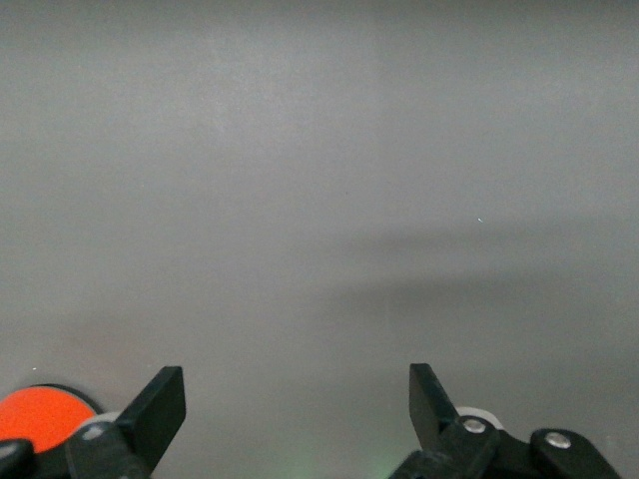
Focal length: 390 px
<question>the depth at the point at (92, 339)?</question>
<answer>59.6 centimeters</answer>
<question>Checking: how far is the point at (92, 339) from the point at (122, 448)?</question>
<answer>59.2 centimeters</answer>
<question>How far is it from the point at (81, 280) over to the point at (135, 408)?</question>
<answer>54.8 centimeters</answer>
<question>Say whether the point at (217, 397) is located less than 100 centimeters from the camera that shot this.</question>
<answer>yes</answer>
